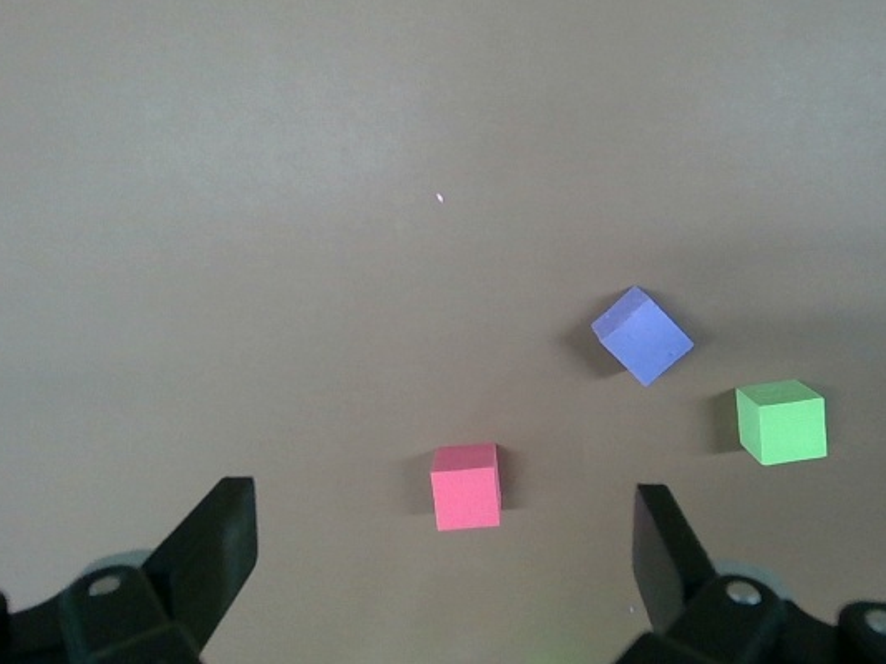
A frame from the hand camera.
Q: Along the approach axis only, how far from the fingertips to the blue block at (637, 332)?
A: 41.3cm ahead.
Q: Give the horizontal offset in the image from the fingertips to the blue block at (637, 332).
A: It comes to 14.6cm to the right.
